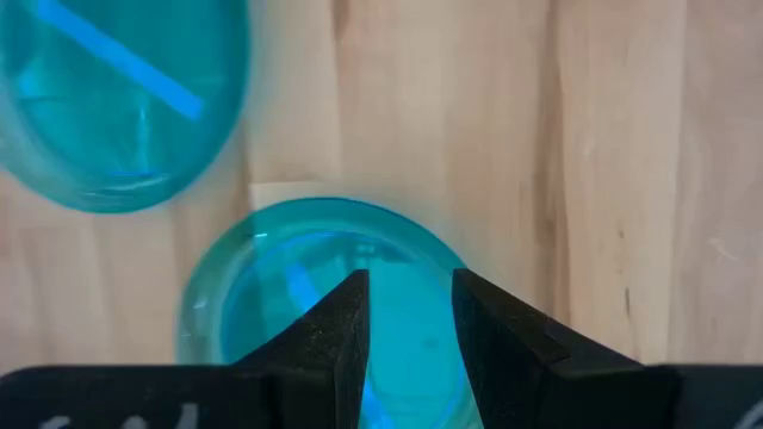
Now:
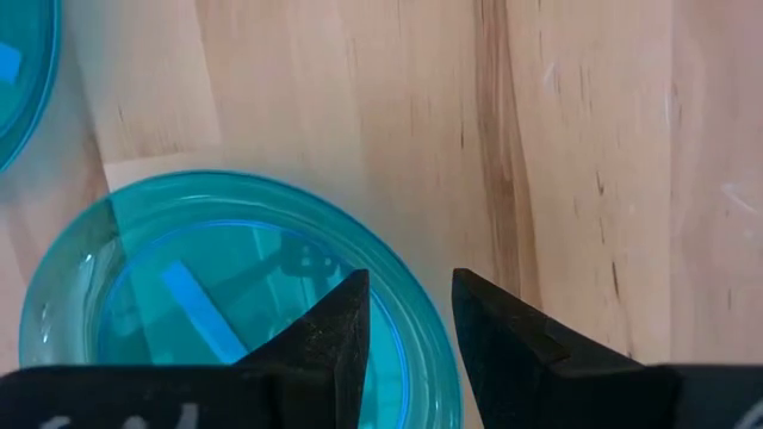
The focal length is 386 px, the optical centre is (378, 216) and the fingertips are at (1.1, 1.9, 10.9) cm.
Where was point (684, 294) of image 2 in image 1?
[680, 317]
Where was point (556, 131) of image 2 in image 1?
[591, 189]
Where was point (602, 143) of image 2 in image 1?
[624, 201]
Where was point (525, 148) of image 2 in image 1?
[566, 198]
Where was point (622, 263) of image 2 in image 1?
[633, 291]
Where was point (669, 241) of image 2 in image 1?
[670, 277]
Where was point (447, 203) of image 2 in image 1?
[507, 232]
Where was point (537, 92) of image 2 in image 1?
[579, 160]
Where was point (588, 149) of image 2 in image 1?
[613, 204]
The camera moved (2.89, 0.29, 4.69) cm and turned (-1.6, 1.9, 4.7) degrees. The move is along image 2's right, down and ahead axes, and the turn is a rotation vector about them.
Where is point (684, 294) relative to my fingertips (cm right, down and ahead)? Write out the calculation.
Match in image 1: (680, 317)
Lens distortion: small
Corrected for the turn = (680, 317) rotated by (1.6, -1.9, -4.7) degrees = (665, 279)
Disparity in x = 665 - 684 = -19 px
Pixels from centre = 665 - 378 = 287 px
Depth = (focal length · move right - pixels from centre · move ahead) / disparity = (386 · 2.89 - 287 · 4.69) / (-19) = (1115.54 - 1346.03) / (-19) = -230.49 / (-19) = 12.1 cm
Right of the camera ≈ 9.8 cm
Down from the camera ≈ 2.5 cm
Offset = (right, down, depth) - fingertips = (9.8, 2.5, 12.1) - (1.1, 1.9, 10.9) = (8.7, 0.6, 1.2) cm
Between the fingers? no
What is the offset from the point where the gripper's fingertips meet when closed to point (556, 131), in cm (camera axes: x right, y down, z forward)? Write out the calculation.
Match in image 1: (591, 189)
Lens distortion: small
Corrected for the turn = (591, 189) rotated by (1.6, -1.9, -4.7) degrees = (572, 162)
Disparity in y = 162 - 131 = 31 px
Pixels from centre = 162 - 216 = -54 px
Depth = (focal length · move down - pixels from centre · move ahead) / disparity = (386 · 0.29 - (-54) · 4.69) / 31 = (111.94 - (-253.26)) / 31 = 365.2 / 31 = 11.8 cm
Right of the camera = (x - centre x) · depth / focal length = (556 - 378) · 11.8 / 386 = 5.4 cm
Down from the camera = (y - centre y) · depth / focal length = (131 - 216) · 11.8 / 386 = -2.6 cm
Offset = (right, down, depth) - fingertips = (5.4, -2.6, 11.8) - (1.1, 1.9, 10.9) = (4.3, -4.5, 0.9) cm
Between the fingers? no
